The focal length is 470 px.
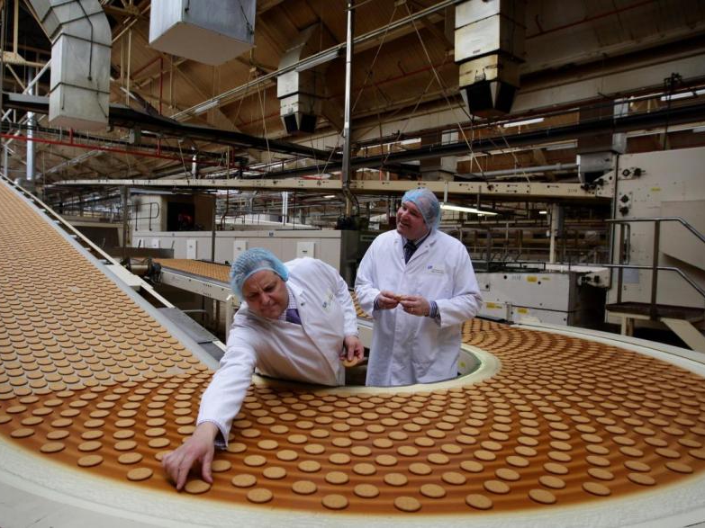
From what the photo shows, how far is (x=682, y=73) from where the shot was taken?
459cm

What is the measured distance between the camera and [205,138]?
22.8 ft

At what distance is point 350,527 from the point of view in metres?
0.73

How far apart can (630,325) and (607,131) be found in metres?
2.12

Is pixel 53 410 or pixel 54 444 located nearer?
pixel 54 444

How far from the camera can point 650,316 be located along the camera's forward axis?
3724mm

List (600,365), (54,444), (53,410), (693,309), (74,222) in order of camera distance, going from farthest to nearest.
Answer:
(74,222), (693,309), (600,365), (53,410), (54,444)

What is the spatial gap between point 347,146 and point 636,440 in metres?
3.68

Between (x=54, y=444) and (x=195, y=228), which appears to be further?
(x=195, y=228)

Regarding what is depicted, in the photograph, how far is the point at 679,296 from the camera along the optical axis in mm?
4376

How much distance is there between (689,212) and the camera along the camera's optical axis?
4.19 m

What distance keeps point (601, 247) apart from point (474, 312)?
10526 mm

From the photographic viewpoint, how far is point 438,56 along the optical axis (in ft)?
18.2

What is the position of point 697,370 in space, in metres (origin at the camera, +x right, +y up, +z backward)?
(1.23, -0.38, -1.79)

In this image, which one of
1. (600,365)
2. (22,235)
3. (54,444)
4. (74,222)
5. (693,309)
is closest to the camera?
(54,444)

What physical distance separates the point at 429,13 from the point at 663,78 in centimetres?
231

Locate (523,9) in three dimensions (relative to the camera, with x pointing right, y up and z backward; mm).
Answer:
(1498, 2246, -4299)

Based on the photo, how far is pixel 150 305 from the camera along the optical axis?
6.82 feet

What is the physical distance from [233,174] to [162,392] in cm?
913

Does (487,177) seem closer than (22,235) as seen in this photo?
No

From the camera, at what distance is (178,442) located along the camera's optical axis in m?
1.00

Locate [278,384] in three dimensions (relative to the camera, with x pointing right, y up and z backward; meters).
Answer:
(-0.23, -0.37, -1.46)

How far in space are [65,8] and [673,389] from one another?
603cm
